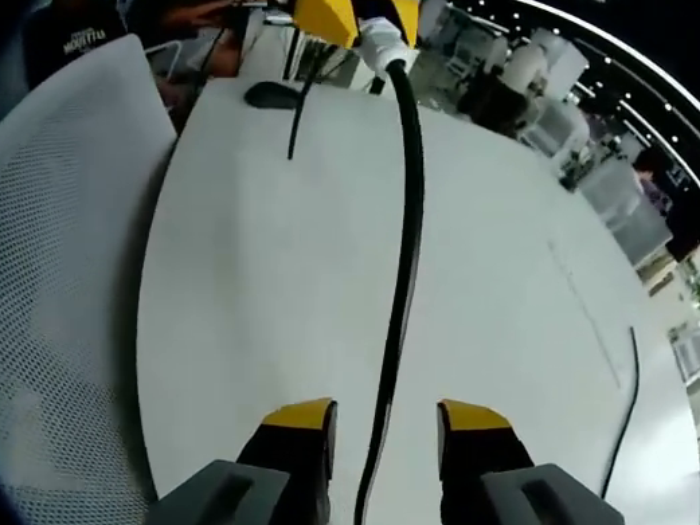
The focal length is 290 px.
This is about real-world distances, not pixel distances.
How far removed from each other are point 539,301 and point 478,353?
153 mm

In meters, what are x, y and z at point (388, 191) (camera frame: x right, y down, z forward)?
(0.048, -0.089, 0.346)

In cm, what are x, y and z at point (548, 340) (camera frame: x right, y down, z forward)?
(24.2, 9.7, 27.8)

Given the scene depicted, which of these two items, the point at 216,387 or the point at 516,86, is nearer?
the point at 216,387

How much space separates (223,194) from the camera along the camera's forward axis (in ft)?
0.87

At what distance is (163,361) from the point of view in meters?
0.16

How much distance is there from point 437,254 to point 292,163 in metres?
0.20

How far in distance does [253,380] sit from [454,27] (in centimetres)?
552.8

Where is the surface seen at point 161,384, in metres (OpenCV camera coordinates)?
(-0.131, 0.082, 0.150)

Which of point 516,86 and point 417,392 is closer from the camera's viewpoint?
point 417,392

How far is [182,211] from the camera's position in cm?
23.8

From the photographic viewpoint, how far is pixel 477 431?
0.233ft

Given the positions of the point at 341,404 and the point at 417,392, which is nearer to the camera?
the point at 341,404

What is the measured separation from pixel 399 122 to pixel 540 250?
0.35 metres

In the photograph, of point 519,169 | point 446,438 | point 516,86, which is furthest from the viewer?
point 516,86

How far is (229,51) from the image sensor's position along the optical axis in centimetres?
109.7

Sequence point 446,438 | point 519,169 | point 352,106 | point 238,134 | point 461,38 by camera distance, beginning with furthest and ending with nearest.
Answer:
point 461,38 → point 519,169 → point 352,106 → point 238,134 → point 446,438

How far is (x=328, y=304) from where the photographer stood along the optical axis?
229 mm

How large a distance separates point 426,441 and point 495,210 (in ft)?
1.21

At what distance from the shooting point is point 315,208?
0.29 meters

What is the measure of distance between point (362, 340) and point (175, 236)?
186 millimetres

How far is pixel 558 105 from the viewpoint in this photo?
6.161ft

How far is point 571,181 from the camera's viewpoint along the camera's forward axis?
27.32 inches
